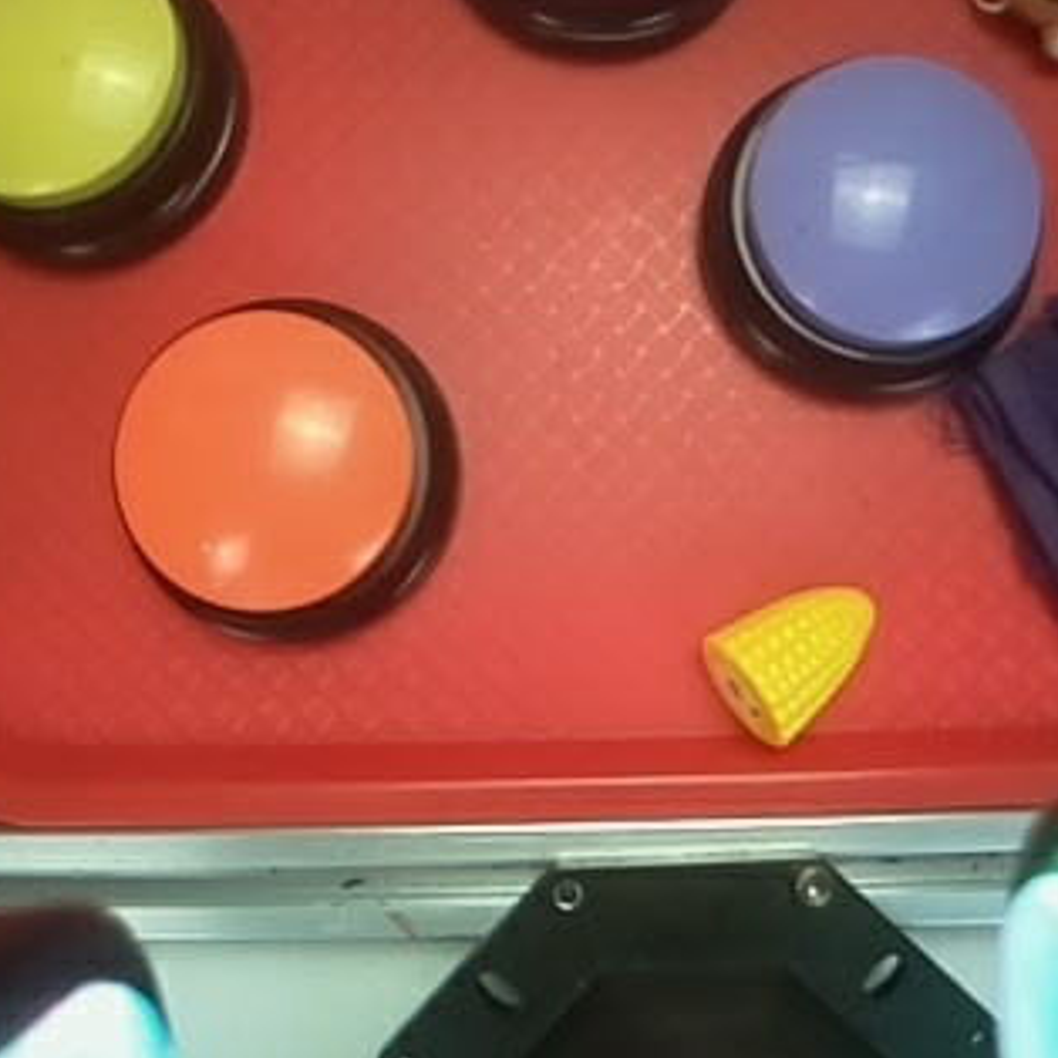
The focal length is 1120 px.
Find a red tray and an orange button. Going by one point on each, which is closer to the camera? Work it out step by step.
Red tray: at (470, 187), depth ≈ 28.7 cm
Orange button: at (267, 470), depth ≈ 24.9 cm
Depths: 24.9 < 28.7
Closer: orange button
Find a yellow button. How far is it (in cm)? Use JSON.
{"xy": [52, 52], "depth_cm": 25.3}
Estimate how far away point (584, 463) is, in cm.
28.4
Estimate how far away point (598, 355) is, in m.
0.286
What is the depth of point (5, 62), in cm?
25.3
